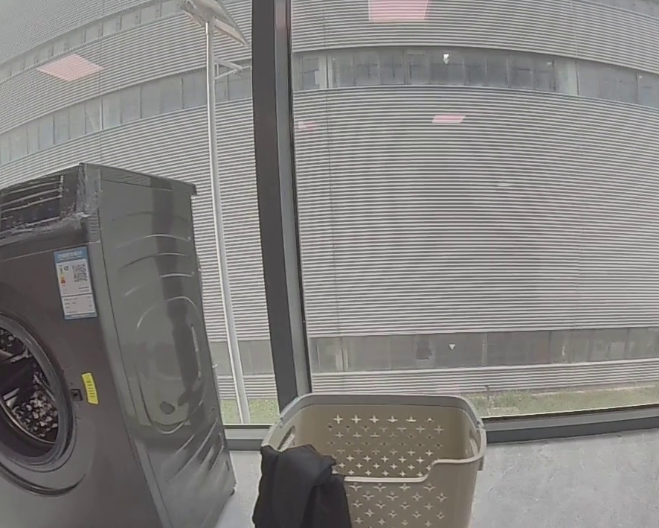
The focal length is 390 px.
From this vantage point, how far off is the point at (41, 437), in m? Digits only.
0.728

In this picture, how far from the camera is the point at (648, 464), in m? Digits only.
0.837

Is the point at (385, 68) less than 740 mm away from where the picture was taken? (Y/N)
N

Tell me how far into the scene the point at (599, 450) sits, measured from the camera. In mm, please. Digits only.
964

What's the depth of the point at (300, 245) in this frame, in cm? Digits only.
121.3

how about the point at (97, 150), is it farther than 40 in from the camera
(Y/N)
Y

